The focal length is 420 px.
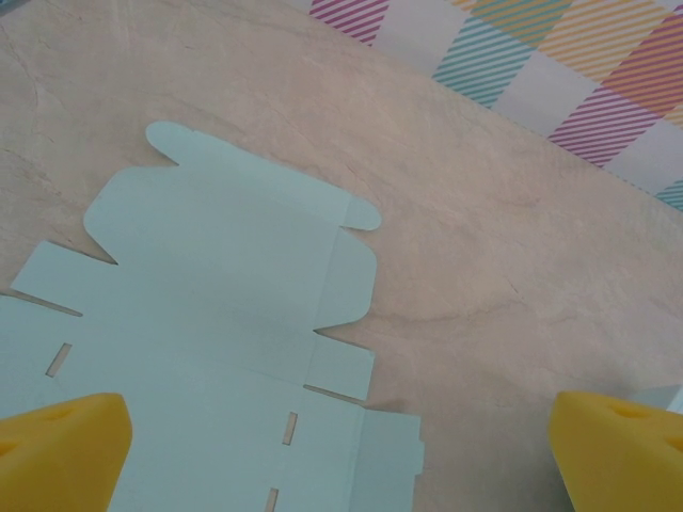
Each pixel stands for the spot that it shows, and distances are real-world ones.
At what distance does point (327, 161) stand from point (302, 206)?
0.062 meters

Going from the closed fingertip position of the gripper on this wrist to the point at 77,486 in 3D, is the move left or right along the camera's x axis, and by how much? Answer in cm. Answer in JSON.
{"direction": "left", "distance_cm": 4.8}

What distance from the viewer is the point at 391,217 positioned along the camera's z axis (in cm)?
38.6

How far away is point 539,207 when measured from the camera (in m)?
0.463

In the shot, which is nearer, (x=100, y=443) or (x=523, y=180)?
(x=100, y=443)

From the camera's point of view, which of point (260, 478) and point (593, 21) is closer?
point (260, 478)

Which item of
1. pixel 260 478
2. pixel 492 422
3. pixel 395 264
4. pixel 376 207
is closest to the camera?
pixel 260 478

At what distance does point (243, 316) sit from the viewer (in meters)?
0.295

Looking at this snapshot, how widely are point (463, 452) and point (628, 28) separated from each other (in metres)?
0.460

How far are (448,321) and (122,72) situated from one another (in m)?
0.360

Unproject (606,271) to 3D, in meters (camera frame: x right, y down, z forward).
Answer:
(0.291, 0.015, 0.445)

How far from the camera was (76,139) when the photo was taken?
0.323m

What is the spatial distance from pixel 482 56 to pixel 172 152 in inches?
15.02

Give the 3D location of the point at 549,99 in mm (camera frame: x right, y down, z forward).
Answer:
(266, -196, 517)

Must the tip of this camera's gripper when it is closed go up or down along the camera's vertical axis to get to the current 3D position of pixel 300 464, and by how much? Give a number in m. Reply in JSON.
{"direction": "down", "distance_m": 0.093}

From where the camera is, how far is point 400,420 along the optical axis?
294 millimetres

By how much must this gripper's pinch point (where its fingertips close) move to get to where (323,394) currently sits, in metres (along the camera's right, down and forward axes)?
(-0.009, 0.058, 0.193)

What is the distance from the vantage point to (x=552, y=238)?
0.444 metres

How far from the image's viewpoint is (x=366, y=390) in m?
0.296

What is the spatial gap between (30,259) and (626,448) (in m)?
0.318

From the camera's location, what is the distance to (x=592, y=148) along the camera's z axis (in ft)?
1.795

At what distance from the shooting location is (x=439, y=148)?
0.458 metres

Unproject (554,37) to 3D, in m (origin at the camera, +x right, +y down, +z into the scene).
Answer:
(0.244, -0.245, 0.463)

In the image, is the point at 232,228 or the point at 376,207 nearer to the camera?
the point at 232,228

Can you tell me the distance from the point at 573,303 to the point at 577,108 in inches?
10.33

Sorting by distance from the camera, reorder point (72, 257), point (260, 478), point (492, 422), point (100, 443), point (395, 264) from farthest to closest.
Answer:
point (395, 264) > point (492, 422) > point (72, 257) > point (260, 478) > point (100, 443)

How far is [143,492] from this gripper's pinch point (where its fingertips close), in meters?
0.195
